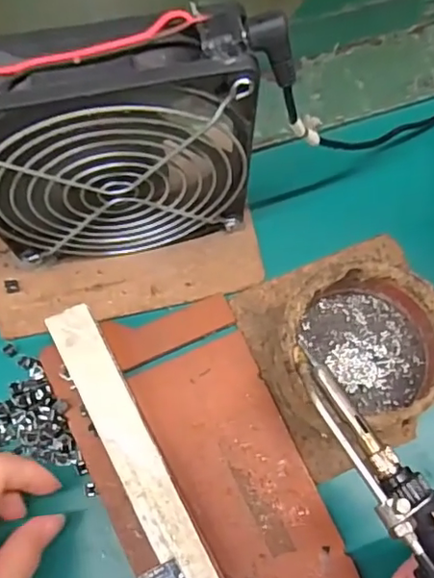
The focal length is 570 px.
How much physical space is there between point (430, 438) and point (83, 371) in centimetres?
18.2

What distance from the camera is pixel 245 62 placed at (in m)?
0.22

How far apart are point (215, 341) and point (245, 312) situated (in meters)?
0.02

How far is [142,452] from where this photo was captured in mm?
245

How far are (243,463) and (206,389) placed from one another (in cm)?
4.3

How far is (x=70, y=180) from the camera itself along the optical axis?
0.823 feet

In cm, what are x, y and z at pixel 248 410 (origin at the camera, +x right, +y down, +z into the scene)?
(1.7, 6.5, 28.5)

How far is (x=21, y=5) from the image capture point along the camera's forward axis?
31.0 centimetres

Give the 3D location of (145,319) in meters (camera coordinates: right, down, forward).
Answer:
(-0.037, 0.021, 0.307)

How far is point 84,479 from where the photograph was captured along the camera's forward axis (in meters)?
0.28

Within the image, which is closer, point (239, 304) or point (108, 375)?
point (108, 375)

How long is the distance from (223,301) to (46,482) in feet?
0.43

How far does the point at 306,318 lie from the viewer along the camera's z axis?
307 millimetres

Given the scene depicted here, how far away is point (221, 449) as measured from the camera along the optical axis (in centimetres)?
27.7

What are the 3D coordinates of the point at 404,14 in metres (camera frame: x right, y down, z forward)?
(0.118, -0.160, 0.394)

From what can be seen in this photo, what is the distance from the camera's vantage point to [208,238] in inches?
12.80

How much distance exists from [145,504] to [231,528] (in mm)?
52

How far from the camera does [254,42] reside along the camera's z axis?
21.4 cm

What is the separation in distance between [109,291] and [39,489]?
0.11 meters
